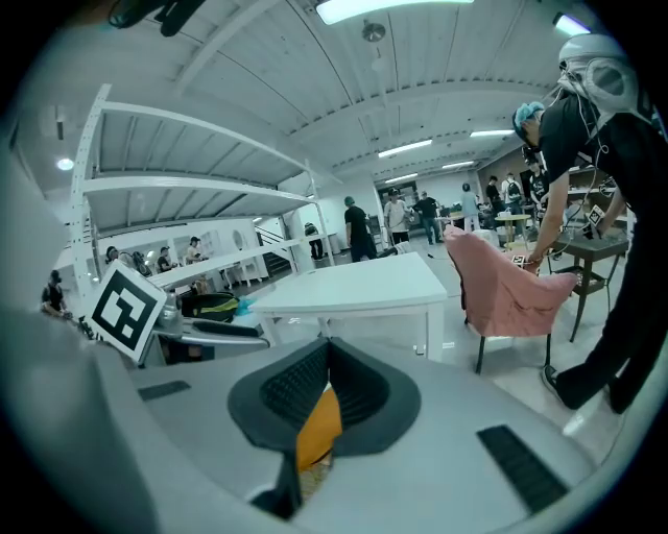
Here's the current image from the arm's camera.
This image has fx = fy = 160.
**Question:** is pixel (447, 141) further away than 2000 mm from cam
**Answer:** yep

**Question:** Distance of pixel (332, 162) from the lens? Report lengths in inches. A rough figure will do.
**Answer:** 148 in

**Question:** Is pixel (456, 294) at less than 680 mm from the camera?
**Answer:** nope

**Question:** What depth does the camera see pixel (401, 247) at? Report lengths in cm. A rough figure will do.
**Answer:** 187 cm

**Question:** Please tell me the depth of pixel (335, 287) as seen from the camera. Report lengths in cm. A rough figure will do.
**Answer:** 68 cm

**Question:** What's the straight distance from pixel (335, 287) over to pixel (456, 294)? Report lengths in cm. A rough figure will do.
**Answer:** 171 cm

